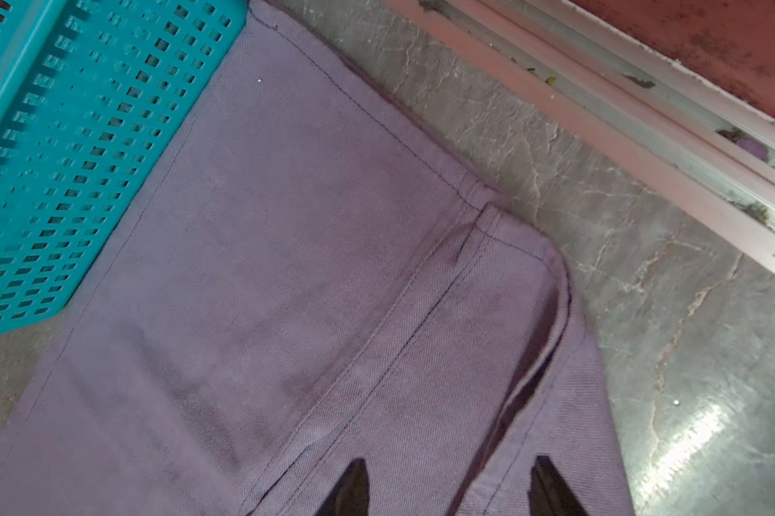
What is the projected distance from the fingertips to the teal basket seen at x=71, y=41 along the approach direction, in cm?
15.1 cm
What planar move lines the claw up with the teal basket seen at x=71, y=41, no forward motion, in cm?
Left by 17.9 cm; up by 9.7 cm
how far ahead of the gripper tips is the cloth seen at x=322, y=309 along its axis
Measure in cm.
14.0 cm
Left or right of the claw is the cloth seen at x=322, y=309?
Left
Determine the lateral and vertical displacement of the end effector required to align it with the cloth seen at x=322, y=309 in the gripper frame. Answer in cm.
Left by 7.4 cm; down by 4.1 cm
